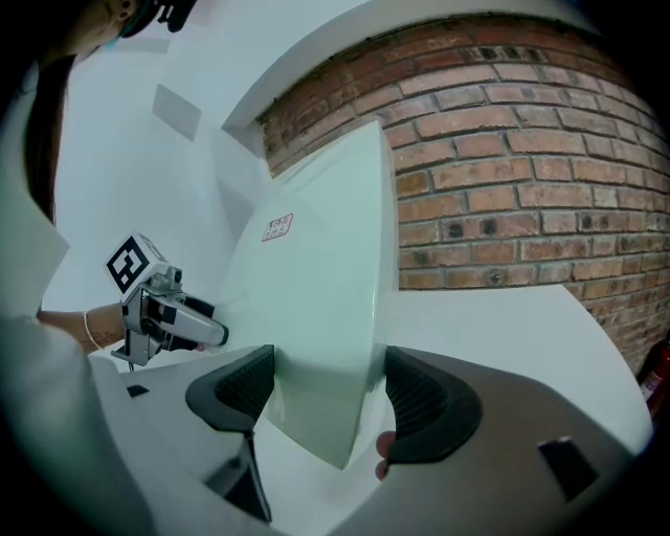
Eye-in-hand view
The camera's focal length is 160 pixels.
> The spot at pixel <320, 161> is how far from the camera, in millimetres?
130
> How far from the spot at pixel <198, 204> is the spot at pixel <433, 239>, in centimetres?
61.9
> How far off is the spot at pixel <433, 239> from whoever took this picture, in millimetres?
327
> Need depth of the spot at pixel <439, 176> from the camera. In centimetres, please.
27.4
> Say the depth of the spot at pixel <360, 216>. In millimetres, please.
94
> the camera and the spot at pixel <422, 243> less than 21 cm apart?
no
